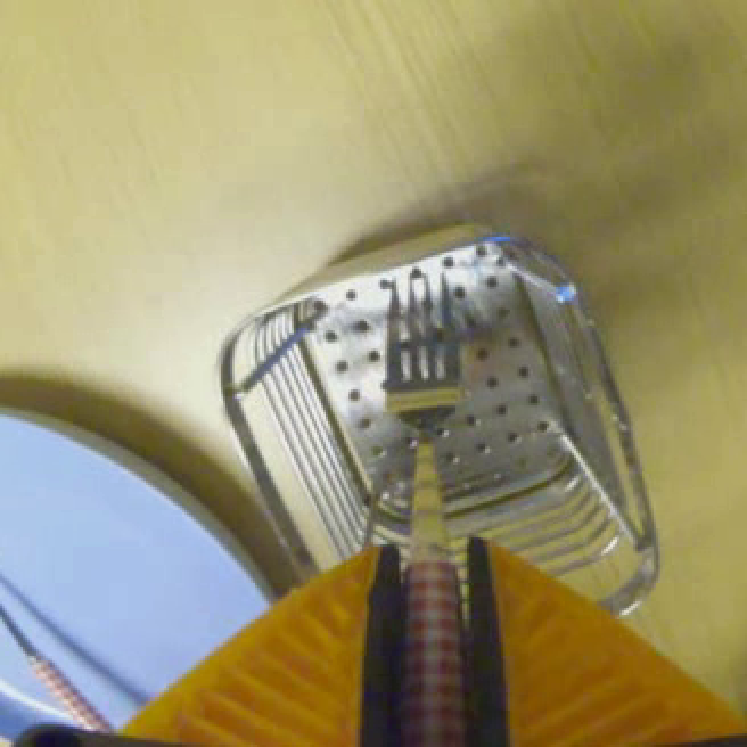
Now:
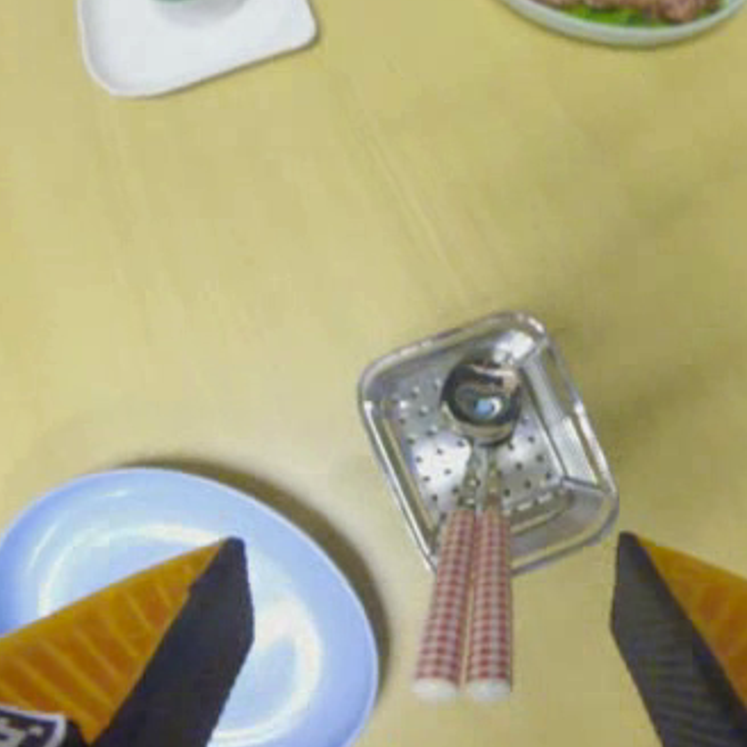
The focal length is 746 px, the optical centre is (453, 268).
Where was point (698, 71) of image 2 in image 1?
out of view
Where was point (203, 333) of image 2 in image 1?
[49, 196]
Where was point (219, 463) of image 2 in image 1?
[74, 384]
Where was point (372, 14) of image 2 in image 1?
out of view
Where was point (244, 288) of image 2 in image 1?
[105, 126]
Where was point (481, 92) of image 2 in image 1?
out of view
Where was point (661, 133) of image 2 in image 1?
out of view
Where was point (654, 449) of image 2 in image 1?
[690, 384]
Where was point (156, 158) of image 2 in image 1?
out of view
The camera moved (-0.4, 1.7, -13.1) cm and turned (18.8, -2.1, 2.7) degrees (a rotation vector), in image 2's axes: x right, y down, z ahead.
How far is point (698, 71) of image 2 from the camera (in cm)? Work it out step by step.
Same point in image 1: out of view, so can't triangulate
Depth by eye: about 41.8 cm
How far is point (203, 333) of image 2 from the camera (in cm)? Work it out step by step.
Same point in image 1: (49, 196)
Lens distortion: too large to triangulate
Depth by eye: about 36.2 cm
